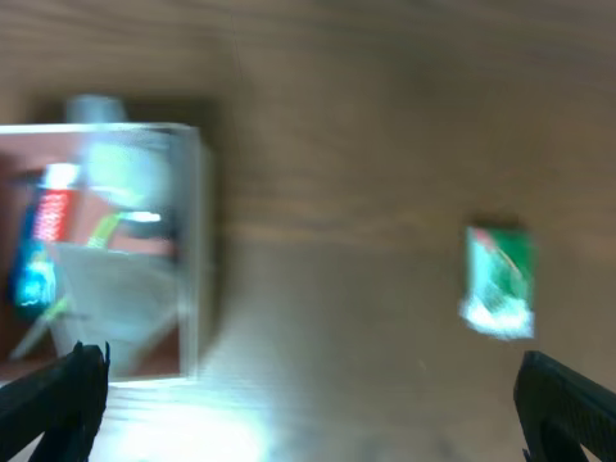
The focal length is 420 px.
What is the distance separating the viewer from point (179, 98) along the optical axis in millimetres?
402

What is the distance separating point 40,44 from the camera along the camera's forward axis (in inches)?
15.65

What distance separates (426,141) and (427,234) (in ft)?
0.300

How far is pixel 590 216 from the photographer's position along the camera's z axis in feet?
1.361

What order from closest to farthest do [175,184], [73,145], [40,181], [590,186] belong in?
[175,184] → [73,145] → [40,181] → [590,186]

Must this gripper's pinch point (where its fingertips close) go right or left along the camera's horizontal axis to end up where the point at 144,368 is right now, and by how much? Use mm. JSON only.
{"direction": "left", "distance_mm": 130}

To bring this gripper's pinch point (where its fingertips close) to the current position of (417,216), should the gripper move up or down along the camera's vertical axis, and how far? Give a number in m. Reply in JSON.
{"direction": "up", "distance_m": 0.049}

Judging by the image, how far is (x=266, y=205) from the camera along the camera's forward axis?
0.401 meters

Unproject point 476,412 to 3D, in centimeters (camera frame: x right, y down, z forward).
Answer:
(16.3, 17.6, 40.1)

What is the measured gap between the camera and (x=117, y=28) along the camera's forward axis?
402 millimetres

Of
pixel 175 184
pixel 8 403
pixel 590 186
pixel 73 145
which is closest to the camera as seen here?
pixel 8 403

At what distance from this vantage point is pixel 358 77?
1.348 ft

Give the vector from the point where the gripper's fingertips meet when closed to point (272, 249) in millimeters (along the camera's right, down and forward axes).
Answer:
(-34, -17, 305)

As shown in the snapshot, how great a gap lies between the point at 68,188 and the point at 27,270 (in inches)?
3.27

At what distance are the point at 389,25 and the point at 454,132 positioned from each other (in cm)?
12.7

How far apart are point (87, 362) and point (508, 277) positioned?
1.213ft

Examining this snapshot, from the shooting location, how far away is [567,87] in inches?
16.53

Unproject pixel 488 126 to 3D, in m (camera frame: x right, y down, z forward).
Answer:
(0.181, -0.105, 0.414)

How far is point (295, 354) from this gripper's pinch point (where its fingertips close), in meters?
0.313

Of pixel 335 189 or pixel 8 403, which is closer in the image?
pixel 8 403

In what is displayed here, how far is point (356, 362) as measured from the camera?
1.306ft

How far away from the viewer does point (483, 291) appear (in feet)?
1.245

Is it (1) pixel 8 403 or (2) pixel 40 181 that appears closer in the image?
(1) pixel 8 403

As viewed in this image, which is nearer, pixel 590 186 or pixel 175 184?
pixel 175 184

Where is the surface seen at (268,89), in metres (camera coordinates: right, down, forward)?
(-0.038, -0.139, 0.406)

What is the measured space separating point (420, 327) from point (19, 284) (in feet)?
1.223

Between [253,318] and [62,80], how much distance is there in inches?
11.55
